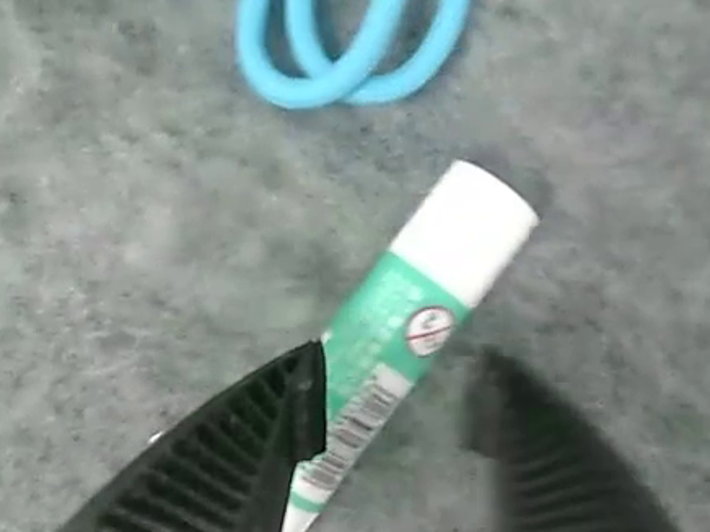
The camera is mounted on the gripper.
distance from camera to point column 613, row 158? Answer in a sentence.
Point column 613, row 158 sits about 15.0 centimeters away.

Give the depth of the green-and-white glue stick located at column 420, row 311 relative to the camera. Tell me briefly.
13.0 centimeters or so.

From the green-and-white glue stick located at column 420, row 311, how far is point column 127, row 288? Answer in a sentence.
My estimate is 5.9 centimeters.

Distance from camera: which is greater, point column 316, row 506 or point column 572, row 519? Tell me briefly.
Probably point column 316, row 506.

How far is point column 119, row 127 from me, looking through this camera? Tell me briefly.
Approximately 14.6 centimeters.

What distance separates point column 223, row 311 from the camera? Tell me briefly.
14.7 centimeters, roughly.

